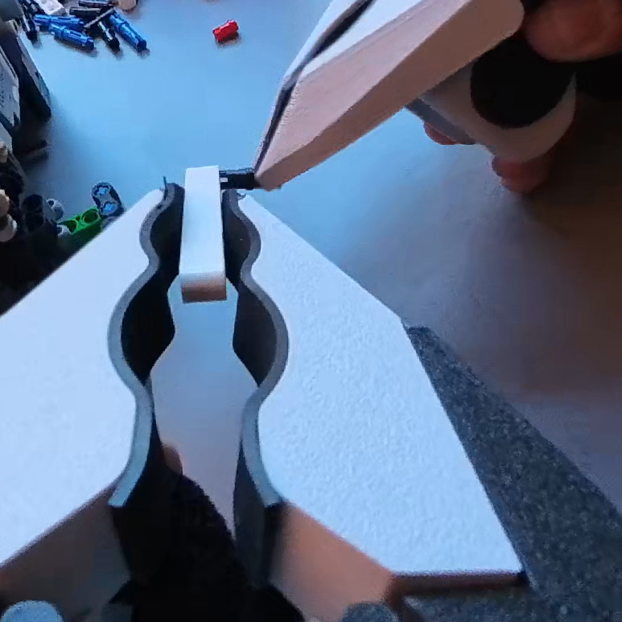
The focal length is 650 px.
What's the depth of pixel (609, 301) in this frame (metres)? Pixel (609, 301) sits about 0.192 m away.
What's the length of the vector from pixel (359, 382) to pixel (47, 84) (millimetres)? roughly 226 mm
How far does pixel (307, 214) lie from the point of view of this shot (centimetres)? 21.2 cm from the camera.
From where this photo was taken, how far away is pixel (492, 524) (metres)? 0.075 m or so.
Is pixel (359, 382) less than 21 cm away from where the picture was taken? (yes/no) yes
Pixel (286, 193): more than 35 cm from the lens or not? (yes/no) no
